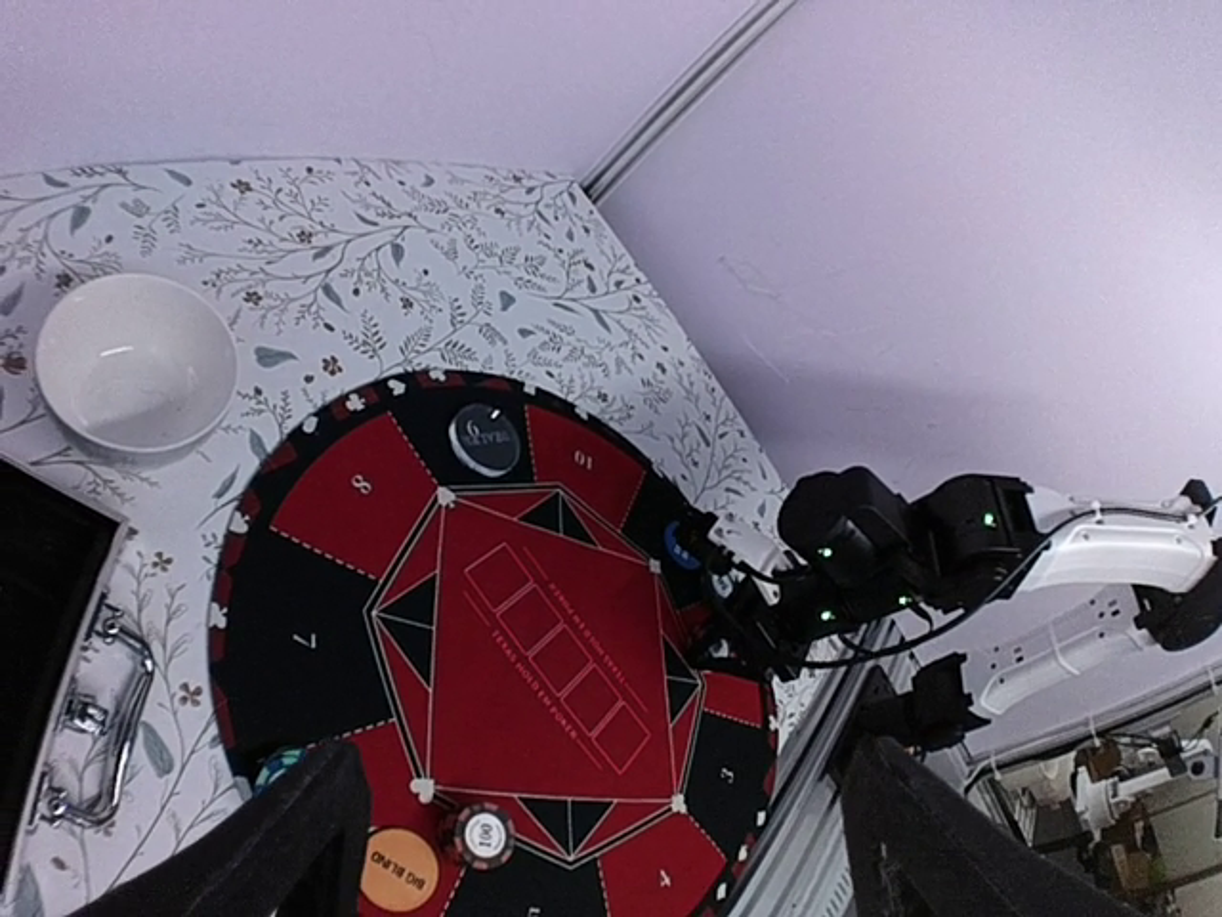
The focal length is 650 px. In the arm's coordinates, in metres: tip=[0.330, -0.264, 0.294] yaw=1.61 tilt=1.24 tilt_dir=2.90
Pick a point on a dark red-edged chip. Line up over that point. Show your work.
Dark red-edged chip: pixel (478, 831)
Going straight down, the gripper lands at: (256, 828)
Offset right in the picture ≈ 0.119 m
Offset up in the picture ≈ 0.019 m
Picture right, in the arm's axes = (cos(yaw), sin(yaw)) = (cos(1.61), sin(1.61)) = (-0.039, 0.999)
Picture up, in the arm's axes = (-sin(yaw), cos(yaw)) = (-0.999, -0.039)
Move = offset right × picture right + offset up × picture up = 0.119 × (-0.039, 0.999) + 0.019 × (-0.999, -0.039) = (-0.024, 0.118) m
Goal = tip + move = (0.330, -0.264) + (-0.024, 0.118) = (0.306, -0.146) m
Length of the move = √((-0.024)² + 0.118²) = 0.120 m
Lined up already (within 0.02 m)? 0.120 ≥ 0.02, so no
